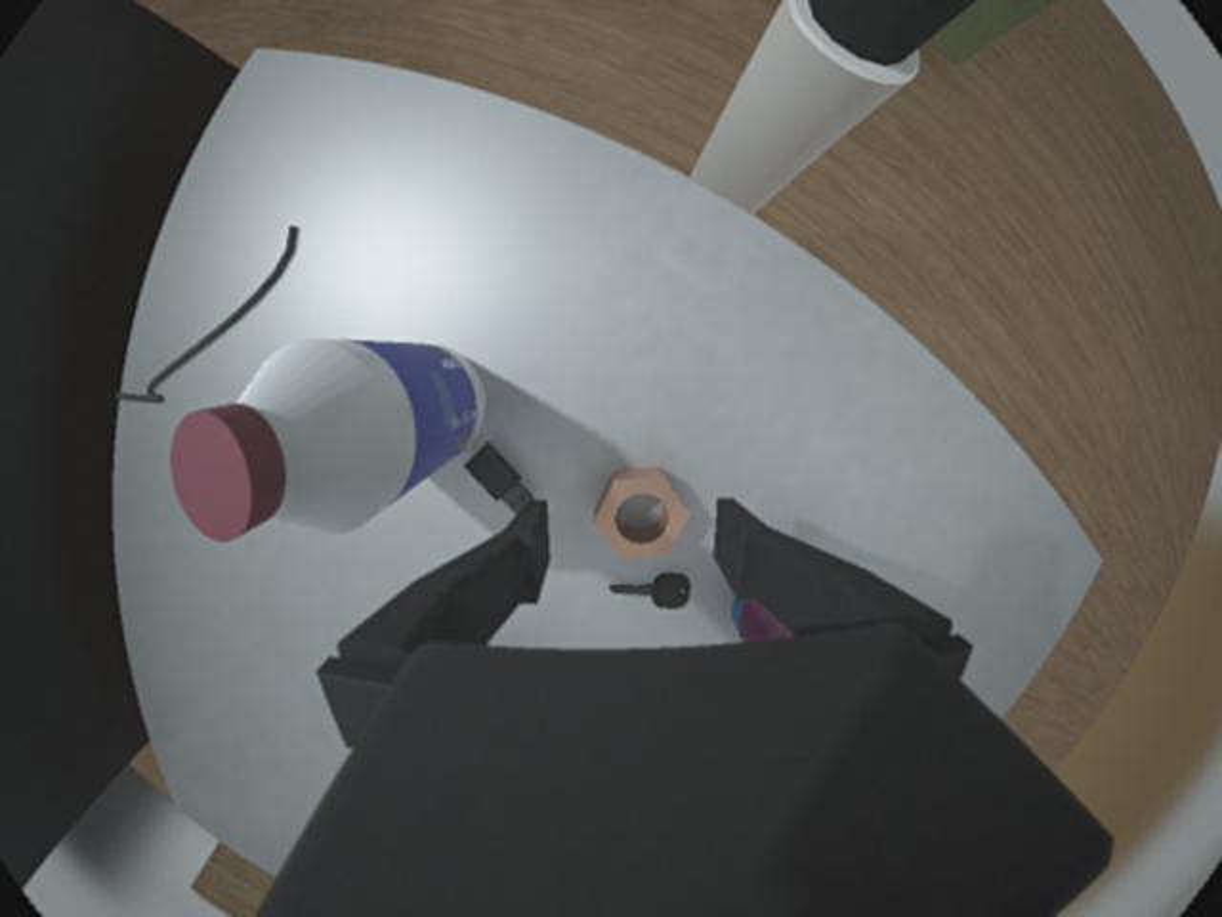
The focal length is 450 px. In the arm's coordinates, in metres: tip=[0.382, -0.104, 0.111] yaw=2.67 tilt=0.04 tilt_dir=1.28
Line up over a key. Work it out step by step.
Key: at (661, 591)
Spot straight below the gripper: (626, 491)
Gap right in the image ≈ 0.020 m
Gap up in the image ≈ -0.062 m
Image right, in the arm's axes = (cos(yaw), sin(yaw)) = (cos(2.67), sin(2.67)) = (-0.891, 0.454)
Image up, in the arm's axes = (-sin(yaw), cos(yaw)) = (-0.454, -0.891)
Move = gap right × image right + gap up × image up = 0.020 × (-0.891, 0.454) + (-0.062) × (-0.454, -0.891) = (0.010, 0.064) m
Target = tip + move = (0.382, -0.104) + (0.010, 0.064) = (0.392, -0.040) m
Distance to move = √(0.010² + 0.064²) = 0.065 m
Lined up already (within 0.02 m)? 0.065 ≥ 0.02, so no
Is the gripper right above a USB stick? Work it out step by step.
USB stick: at (499, 478)
Spot straight below the gripper: (626, 491)
Gap right in the image ≈ -0.060 m
Gap up in the image ≈ 0.003 m
Image right, in the arm's axes = (cos(yaw), sin(yaw)) = (cos(2.67), sin(2.67)) = (-0.891, 0.454)
Image up, in the arm's axes = (-sin(yaw), cos(yaw)) = (-0.454, -0.891)
Move = gap right × image right + gap up × image up = -0.060 × (-0.891, 0.454) + 0.003 × (-0.454, -0.891) = (0.052, -0.030) m
Target = tip + move = (0.382, -0.104) + (0.052, -0.030) = (0.434, -0.134) m
Distance to move = √(0.052² + (-0.030)²) = 0.060 m
Lined up (within 0.02 m)? 0.060 ≥ 0.02, so no
